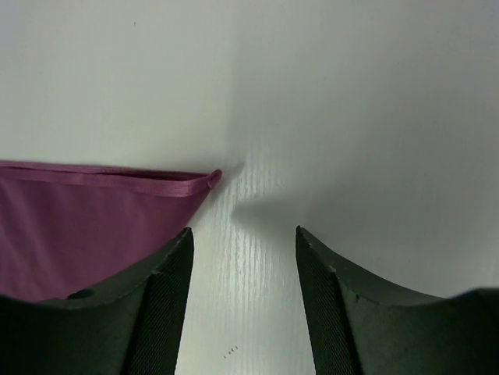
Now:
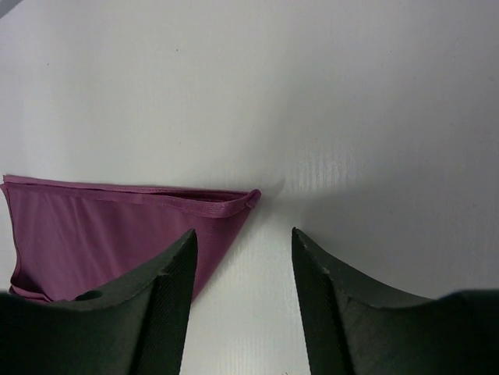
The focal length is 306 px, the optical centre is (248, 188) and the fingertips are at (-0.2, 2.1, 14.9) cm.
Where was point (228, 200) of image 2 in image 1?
[189, 179]
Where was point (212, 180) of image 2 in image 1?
[161, 160]
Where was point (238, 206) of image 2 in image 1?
[200, 185]
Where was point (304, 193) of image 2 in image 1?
[264, 175]
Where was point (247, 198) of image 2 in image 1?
[209, 177]
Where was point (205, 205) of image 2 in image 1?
[164, 185]
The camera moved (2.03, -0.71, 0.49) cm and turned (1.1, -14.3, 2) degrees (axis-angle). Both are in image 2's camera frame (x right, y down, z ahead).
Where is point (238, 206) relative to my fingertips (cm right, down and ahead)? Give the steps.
Match in image 1: (200, 185)
Lens distortion: small
With the camera's turn undone = (200, 185) rotated by (-1.1, 14.3, -2) degrees = (277, 191)
Shift in x = 277 - 238 = 39 px
Pixels from centre = 277 - 248 = 29 px
Depth = (focal length * move right - pixels from centre * move ahead) / shift = (306 * 2.03 - 29 * 0.49) / 39 = (621.18 - 14.21) / 39 = 606.97 / 39 = 15.6 cm
Right of the camera = (x - centre x) * depth / focal length = (238 - 248) * 15.6 / 306 = -0.5 cm
Down from the camera = (y - centre y) * depth / focal length = (206 - 188) * 15.6 / 306 = 0.9 cm
Offset = (right, down, depth) - fingertips = (-0.5, 0.9, 15.6) - (-0.2, 2.1, 14.9) = (-0.3, -1.2, 0.7) cm
Would the fingertips close on that exact spot? maybe
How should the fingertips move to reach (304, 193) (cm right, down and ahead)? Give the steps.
Match in image 1: (264, 175)
Lens distortion: small
With the camera's turn undone = (264, 175) rotated by (-1.1, 14.3, -2) degrees = (343, 178)
Shift in x = 343 - 304 = 39 px
Pixels from centre = 343 - 248 = 95 px
Depth = (focal length * move right - pixels from centre * move ahead) / shift = (306 * 2.03 - 95 * 0.49) / 39 = (621.18 - 46.55) / 39 = 574.63 / 39 = 14.7 cm
Right of the camera = (x - centre x) * depth / focal length = (304 - 248) * 14.7 / 306 = 2.7 cm
Down from the camera = (y - centre y) * depth / focal length = (193 - 188) * 14.7 / 306 = 0.2 cm
Offset = (right, down, depth) - fingertips = (2.7, 0.2, 14.7) - (-0.2, 2.1, 14.9) = (2.9, -1.9, -0.2) cm
Would the fingertips close on that exact spot? maybe
